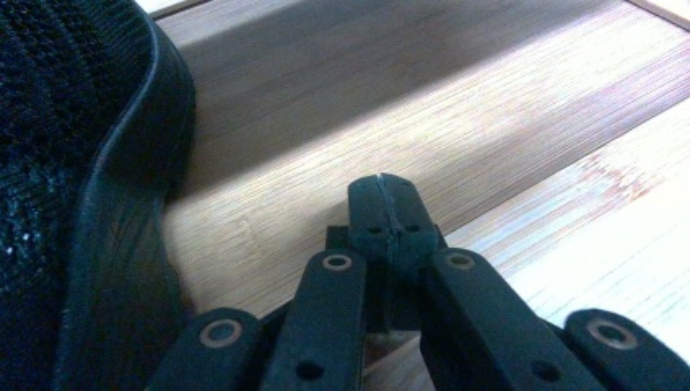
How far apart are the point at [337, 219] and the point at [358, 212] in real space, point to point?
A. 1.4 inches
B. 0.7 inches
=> A
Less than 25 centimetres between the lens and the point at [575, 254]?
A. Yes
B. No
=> A
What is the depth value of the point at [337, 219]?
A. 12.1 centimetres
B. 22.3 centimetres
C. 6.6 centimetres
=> A
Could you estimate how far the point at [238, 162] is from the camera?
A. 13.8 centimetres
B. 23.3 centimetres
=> A
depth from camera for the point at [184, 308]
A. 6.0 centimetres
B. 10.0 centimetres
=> B
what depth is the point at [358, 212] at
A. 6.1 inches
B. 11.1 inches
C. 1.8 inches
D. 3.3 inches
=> D
